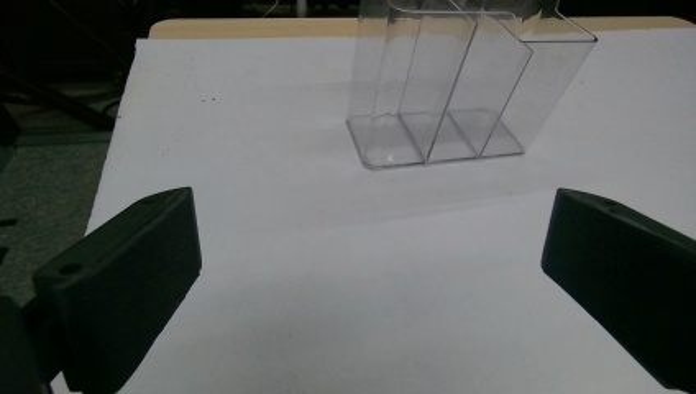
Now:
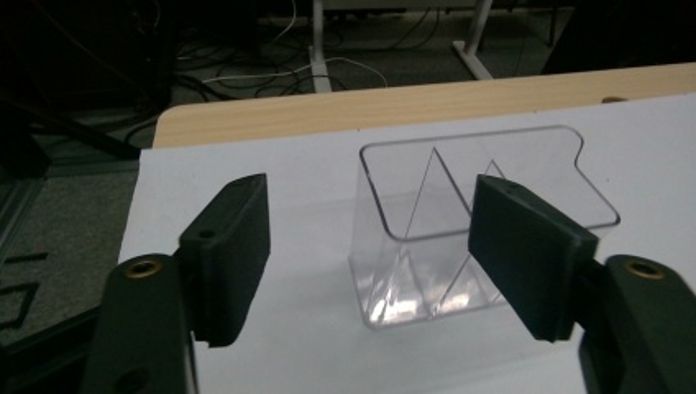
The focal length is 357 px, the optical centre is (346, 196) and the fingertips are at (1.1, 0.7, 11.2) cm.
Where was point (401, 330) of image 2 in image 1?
[397, 172]
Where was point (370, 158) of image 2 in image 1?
out of view
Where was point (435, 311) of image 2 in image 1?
[428, 157]
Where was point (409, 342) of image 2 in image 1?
[404, 181]
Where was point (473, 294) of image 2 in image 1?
[461, 146]
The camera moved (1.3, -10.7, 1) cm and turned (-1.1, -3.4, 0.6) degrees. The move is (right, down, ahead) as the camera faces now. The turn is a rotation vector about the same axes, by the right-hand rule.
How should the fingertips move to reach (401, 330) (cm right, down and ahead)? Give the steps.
Match in image 1: (397, 172)
Lens distortion: small
Without the rotation = (397, 172) rotated by (1.1, 3.4, -0.6) degrees = (419, 164)
Shift in y = 164 - 330 = -166 px
Pixels from centre = 164 - 196 = -32 px
Depth = (focal length * move down - pixels from centre * move ahead) / shift = (357 * (-10.7) - (-32) * 1) / (-166) = (-3819.9 - (-32)) / (-166) = -3787.9 / (-166) = 22.8 cm
Right of the camera = (x - centre x) * depth / focal length = (401 - 346) * 22.8 / 357 = 3.5 cm
Down from the camera = (y - centre y) * depth / focal length = (330 - 196) * 22.8 / 357 = 8.6 cm
From the fingertips = (right, down, depth) - fingertips = (3.5, 8.6, 22.8) - (1.1, 0.7, 11.2) = (2.4, 7.9, 11.6) cm
Is that point where the fingertips would close? no
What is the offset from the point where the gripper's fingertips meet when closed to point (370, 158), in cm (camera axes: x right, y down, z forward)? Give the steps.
Match in image 1: out of view, so can't triangulate
Depth ≈ 19.1 cm
Right of the camera = (x - centre x) * depth / focal length = (370 - 346) * 19.1 / 357 = 1.3 cm
Down from the camera = (y - centre y) * depth / focal length = (158 - 196) * 19.1 / 357 = -2.0 cm
From the fingertips = (right, down, depth) - fingertips = (1.3, -2.0, 19.1) - (1.1, 0.7, 11.2) = (0.2, -2.7, 7.9) cm
Is that point where the fingertips would close? no
